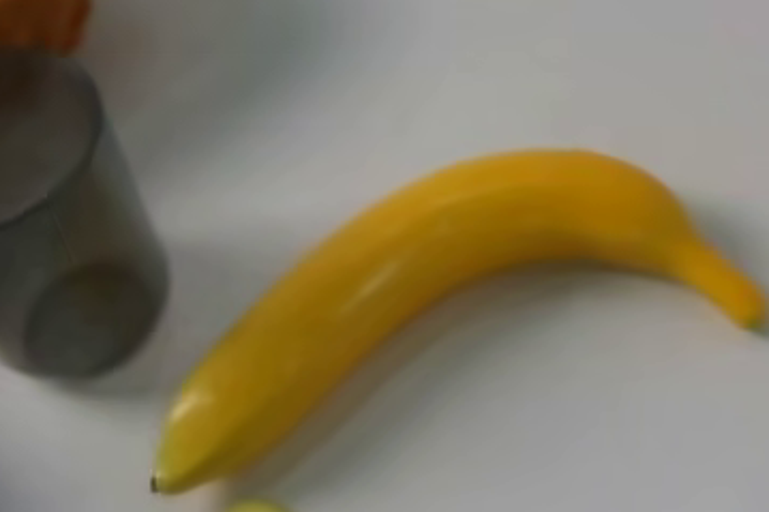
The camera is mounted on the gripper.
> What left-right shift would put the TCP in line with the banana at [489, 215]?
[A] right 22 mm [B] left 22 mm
A
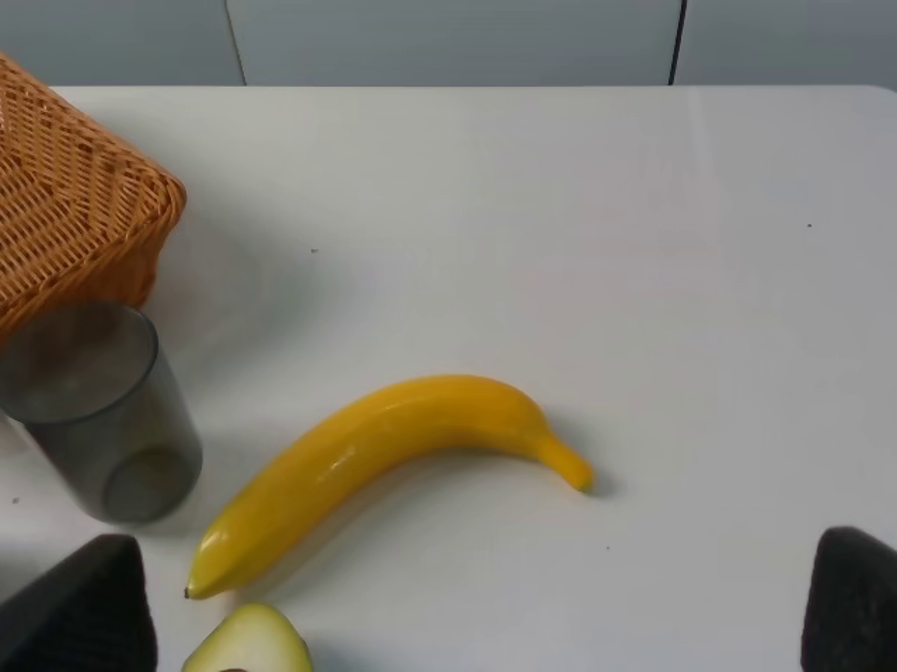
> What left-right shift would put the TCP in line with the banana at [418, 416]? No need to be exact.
left 10 mm
